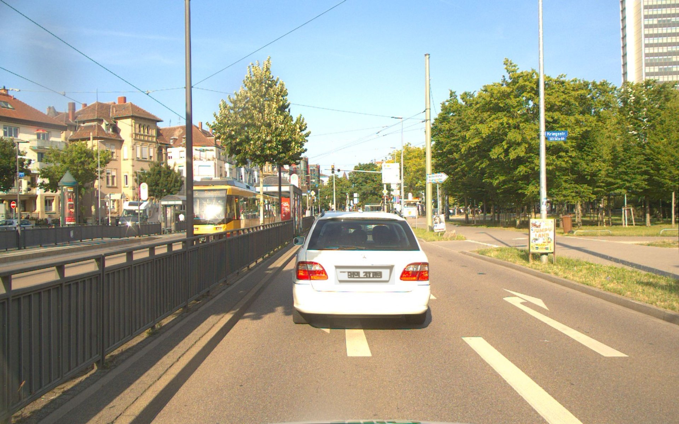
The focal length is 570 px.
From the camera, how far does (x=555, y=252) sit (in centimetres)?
1864

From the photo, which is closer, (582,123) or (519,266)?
(519,266)

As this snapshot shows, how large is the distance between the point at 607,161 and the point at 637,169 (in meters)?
3.13

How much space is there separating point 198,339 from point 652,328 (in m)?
5.75

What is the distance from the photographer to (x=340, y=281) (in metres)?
6.52

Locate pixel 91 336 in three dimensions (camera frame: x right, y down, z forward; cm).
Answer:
(-210, 101, 471)

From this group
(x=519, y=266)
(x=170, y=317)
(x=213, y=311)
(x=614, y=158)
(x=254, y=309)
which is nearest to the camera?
(x=170, y=317)

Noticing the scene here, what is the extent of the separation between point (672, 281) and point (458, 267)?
560cm

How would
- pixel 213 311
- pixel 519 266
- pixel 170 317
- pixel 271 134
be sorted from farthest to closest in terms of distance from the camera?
pixel 271 134
pixel 519 266
pixel 213 311
pixel 170 317

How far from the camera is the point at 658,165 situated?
38230 mm

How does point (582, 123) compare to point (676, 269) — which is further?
point (582, 123)

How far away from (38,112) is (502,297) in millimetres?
79195

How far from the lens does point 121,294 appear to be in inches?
211

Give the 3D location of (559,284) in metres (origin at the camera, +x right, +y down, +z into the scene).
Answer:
(4.44, 1.49, 11.81)

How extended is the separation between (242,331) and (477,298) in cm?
458

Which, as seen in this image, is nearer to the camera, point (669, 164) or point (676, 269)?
point (676, 269)

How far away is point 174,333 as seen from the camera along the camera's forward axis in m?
6.53

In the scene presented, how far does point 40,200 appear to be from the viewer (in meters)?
71.1

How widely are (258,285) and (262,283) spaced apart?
32 centimetres

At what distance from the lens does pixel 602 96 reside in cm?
3492

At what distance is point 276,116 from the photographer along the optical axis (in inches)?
760

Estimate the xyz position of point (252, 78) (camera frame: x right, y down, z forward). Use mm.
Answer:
(-3215, -4283, 19779)

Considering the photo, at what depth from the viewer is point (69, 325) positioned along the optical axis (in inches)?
171
